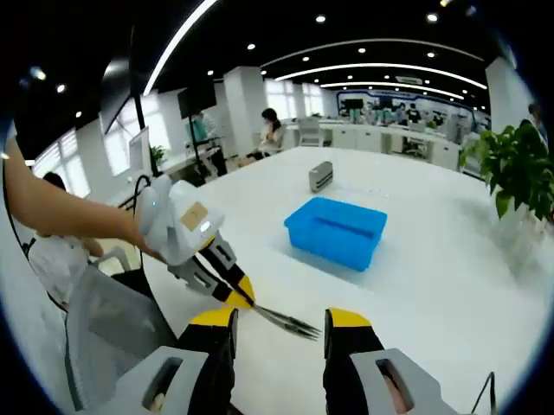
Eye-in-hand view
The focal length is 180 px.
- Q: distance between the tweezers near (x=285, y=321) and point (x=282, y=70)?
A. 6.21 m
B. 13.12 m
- A
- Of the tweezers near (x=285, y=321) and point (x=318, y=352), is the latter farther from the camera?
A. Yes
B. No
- B
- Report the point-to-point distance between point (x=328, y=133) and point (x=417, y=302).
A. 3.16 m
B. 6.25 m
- A
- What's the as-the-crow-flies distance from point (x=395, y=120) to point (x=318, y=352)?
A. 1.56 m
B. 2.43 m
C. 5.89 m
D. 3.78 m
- C
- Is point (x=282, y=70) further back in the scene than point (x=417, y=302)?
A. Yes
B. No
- A
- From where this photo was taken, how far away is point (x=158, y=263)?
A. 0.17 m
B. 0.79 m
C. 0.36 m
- C
